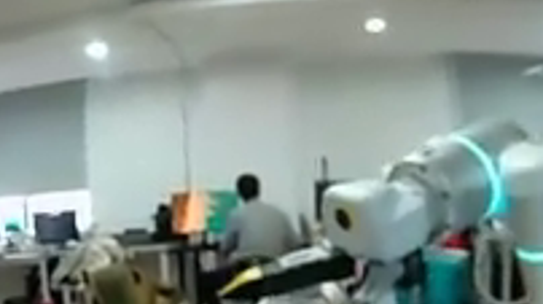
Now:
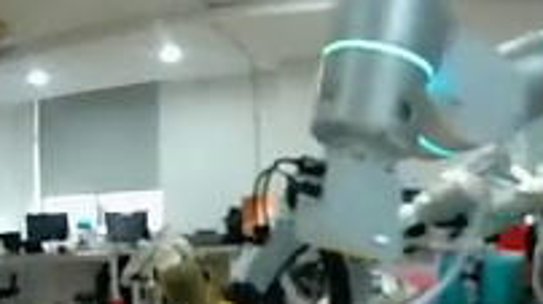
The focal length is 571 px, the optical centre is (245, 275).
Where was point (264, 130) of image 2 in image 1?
[193, 126]
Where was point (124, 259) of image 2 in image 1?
[54, 261]
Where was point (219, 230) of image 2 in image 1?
[148, 228]
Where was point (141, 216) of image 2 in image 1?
[69, 216]
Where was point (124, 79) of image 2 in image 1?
[51, 76]
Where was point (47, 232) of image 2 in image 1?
out of view
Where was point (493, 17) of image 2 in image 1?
[422, 11]
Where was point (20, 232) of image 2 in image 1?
out of view
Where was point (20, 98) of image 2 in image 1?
out of view
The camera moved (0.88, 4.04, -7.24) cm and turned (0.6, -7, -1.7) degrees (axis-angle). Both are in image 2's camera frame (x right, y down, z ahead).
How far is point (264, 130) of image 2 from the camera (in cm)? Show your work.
Same point in image 1: (193, 126)
Lens distortion: small
With the camera's turn undone = (193, 126) rotated by (-0.6, 7, 1.7) degrees = (267, 132)
Parallax in x = 267 - 264 = 3 px, too small to triangulate
Depth by eye ≈ 516.7 cm
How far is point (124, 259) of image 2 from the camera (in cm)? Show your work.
Same point in image 1: (54, 261)
Lens distortion: too large to triangulate
Depth by eye ≈ 548.2 cm
